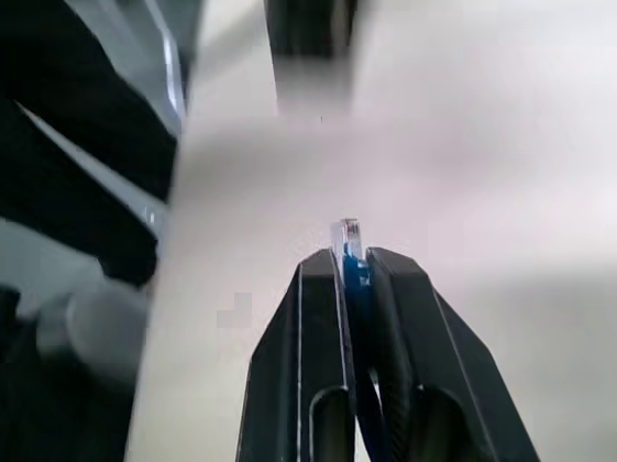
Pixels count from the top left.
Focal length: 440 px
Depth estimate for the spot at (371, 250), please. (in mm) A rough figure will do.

89 millimetres

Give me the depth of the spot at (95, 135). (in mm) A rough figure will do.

891 millimetres

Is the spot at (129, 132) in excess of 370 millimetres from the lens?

yes

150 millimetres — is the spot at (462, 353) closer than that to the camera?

yes

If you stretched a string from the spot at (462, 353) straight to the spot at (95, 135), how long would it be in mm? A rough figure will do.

970 millimetres

